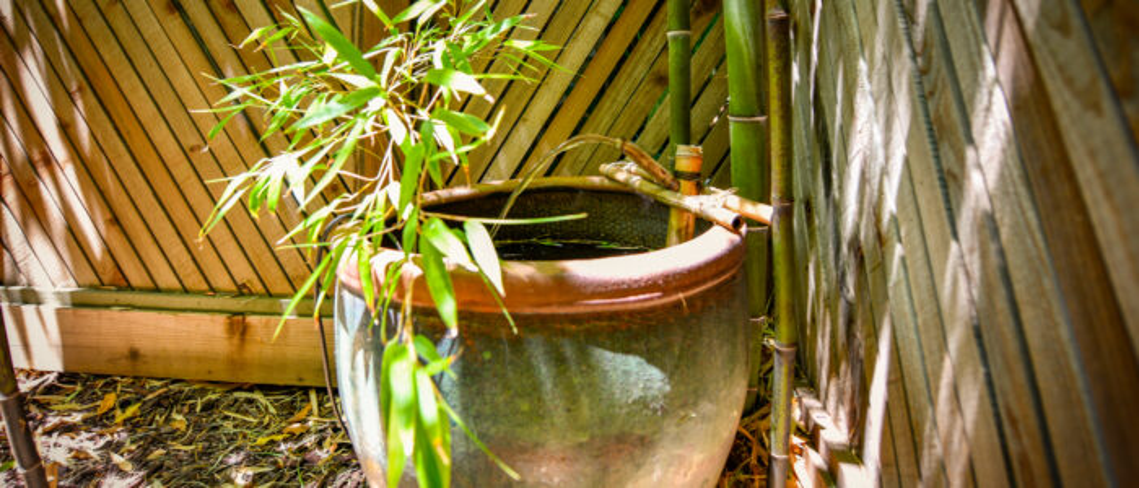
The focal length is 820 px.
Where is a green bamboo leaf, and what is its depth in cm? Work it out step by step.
Position in the image: (440, 283)
Opposite edges: (425, 239), (453, 327)
Span in the image = √((453 - 425)² + (327 - 239)²) = 92 px
Physical span ≈ 9.6 cm
Depth = focal length × physical span / span in the image = 820 × 9.6 / 92 = 85.6 cm
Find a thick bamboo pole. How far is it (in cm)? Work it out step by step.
Position in the image: (674, 197)
Opposite edges: (601, 166), (742, 225)
Span in the image = √((742 - 601)² + (225 - 166)²) = 153 px
Physical span ≈ 20.8 cm
Depth = focal length × physical span / span in the image = 820 × 20.8 / 153 = 111.5 cm
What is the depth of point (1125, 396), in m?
0.652
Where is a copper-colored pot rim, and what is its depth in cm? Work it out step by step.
Position in the image: (576, 272)
Opposite edges: (339, 275), (739, 265)
Span in the image = √((739 - 339)² + (275 - 265)²) = 400 px
Physical span ≈ 46.5 cm
Depth = focal length × physical span / span in the image = 820 × 46.5 / 400 = 95.3 cm
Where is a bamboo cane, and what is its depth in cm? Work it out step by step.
Position in the image: (687, 187)
Opposite edges: (676, 244), (692, 147)
Span in the image = √((692 - 676)² + (244 - 147)²) = 98 px
Physical span ≈ 14.2 cm
Depth = focal length × physical span / span in the image = 820 × 14.2 / 98 = 118.8 cm
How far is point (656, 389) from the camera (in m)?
0.983
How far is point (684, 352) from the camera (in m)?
0.997
